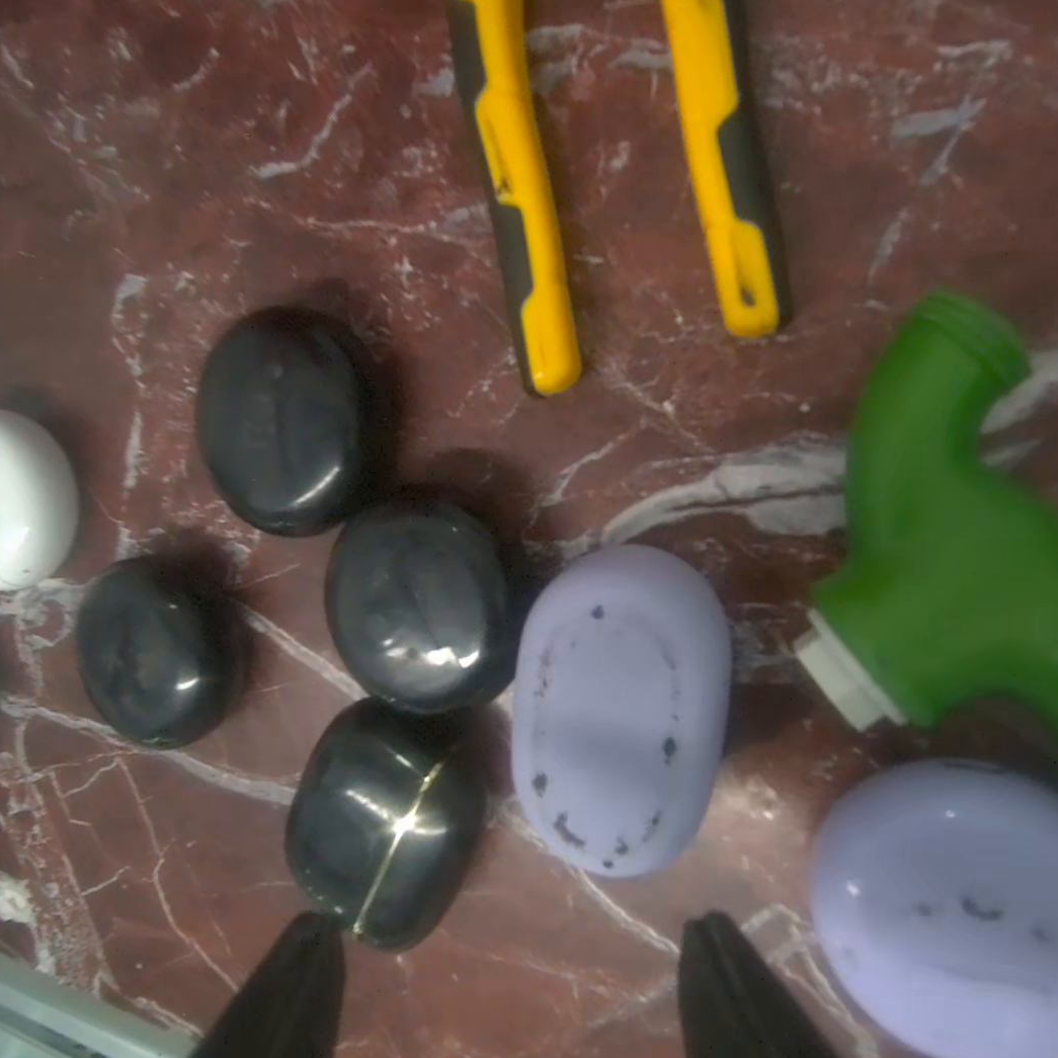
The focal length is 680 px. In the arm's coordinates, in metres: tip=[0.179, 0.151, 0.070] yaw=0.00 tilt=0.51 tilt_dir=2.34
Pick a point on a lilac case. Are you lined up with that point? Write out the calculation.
Lilac case: pixel (618, 707)
Going straight down, the gripper lands at: (581, 821)
Offset right in the image ≈ 0.006 m
Offset up in the image ≈ 0.022 m
Image right, in the arm's axes = (cos(yaw), sin(yaw)) = (cos(0.00), sin(0.00)) = (1.000, 0.000)
Image up, in the arm's axes = (-sin(yaw), cos(yaw)) = (0.000, 1.000)
Move = offset right × image right + offset up × image up = 0.006 × (1.000, 0.000) + 0.022 × (0.000, 1.000) = (0.006, 0.022) m
New position = tip + move = (0.179, 0.151) + (0.006, 0.022) = (0.185, 0.173) m
Length of the move = √(0.006² + 0.022²) = 0.023 m
Lined up (within 0.02 m)? 0.023 ≥ 0.02, so no
